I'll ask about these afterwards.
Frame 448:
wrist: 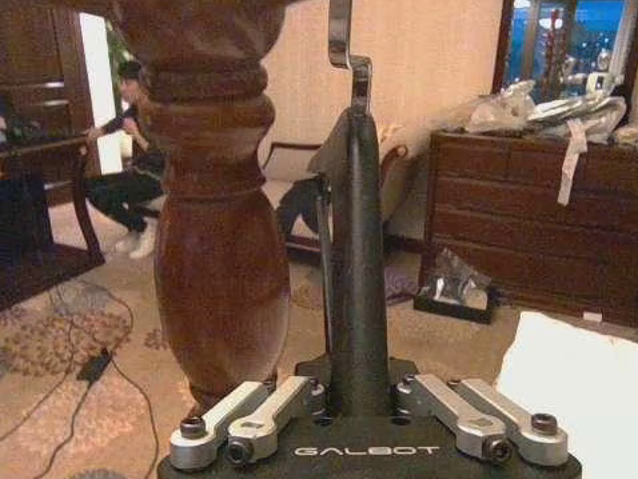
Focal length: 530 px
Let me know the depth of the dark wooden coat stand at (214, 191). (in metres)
0.29 metres
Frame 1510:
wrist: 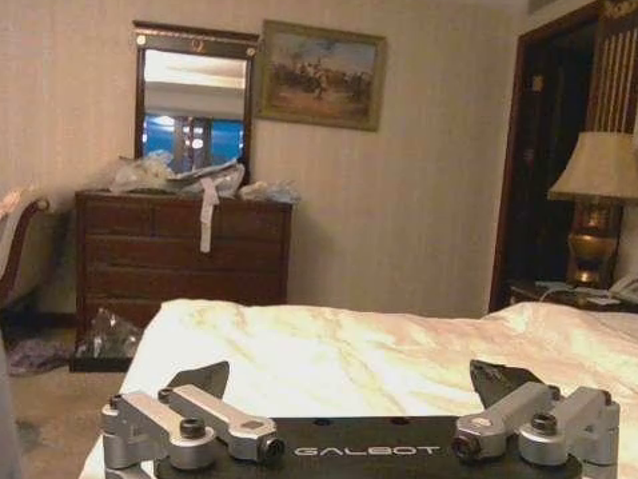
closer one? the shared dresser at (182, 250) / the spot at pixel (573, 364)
The spot at pixel (573, 364)
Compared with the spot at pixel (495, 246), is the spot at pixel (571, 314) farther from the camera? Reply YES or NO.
NO
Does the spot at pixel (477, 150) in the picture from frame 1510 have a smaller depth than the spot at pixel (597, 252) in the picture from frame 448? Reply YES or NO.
NO
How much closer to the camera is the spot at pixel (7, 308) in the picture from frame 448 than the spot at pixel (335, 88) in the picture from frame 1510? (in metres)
0.78 metres
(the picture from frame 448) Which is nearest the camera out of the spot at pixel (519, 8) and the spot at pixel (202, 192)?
The spot at pixel (202, 192)
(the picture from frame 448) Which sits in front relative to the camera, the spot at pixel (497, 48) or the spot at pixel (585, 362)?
The spot at pixel (585, 362)
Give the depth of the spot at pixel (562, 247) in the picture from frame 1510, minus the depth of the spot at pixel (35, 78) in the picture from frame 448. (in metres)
-0.66 metres
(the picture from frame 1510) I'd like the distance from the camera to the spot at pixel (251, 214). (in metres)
3.02 metres
